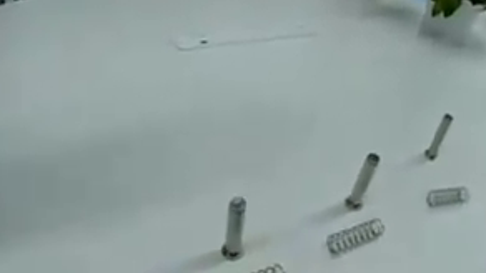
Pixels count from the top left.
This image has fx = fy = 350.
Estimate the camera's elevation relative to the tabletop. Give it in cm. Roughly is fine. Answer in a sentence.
The camera is 23cm above the tabletop.
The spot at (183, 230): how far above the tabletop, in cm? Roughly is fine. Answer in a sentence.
Relative to the tabletop, the height of the spot at (183, 230) is 0cm.
